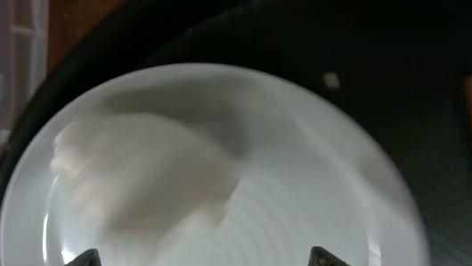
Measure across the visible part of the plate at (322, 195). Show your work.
Physical size ≈ 17.0 cm
Edges: (5, 192), (408, 192)
Size in pixels = 408 - 5 = 403 px
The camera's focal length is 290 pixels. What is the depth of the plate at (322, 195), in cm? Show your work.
Distance = focal length · physical size / size in pixels = 290 · 17.0 / 403 = 12.2 cm
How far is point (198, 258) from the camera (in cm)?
14.7
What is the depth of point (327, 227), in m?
0.133
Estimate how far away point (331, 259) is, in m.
0.082
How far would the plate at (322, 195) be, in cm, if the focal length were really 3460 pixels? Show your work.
Distance = focal length · physical size / size in pixels = 3460 · 17.0 / 403 = 146.0 cm
